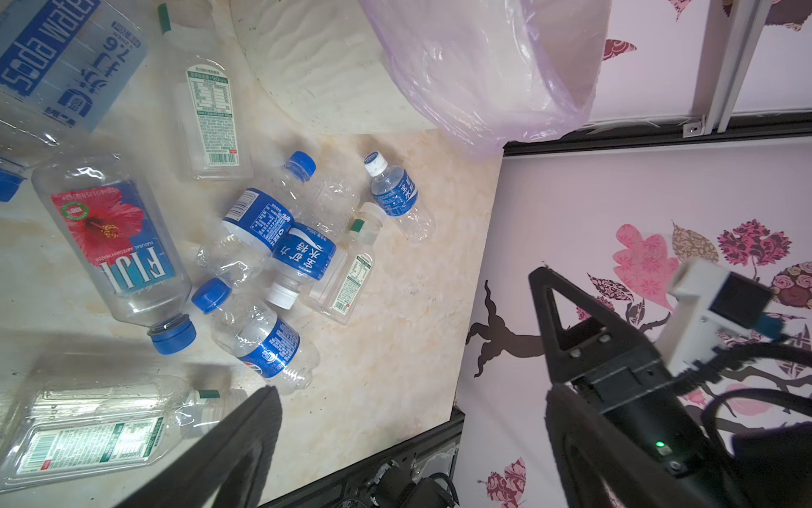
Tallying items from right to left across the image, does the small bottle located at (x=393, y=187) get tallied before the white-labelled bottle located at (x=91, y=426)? Yes.
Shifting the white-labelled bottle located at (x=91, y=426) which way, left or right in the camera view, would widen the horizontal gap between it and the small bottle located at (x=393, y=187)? Left.
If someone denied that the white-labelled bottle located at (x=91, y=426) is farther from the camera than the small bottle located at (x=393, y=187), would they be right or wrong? Right.
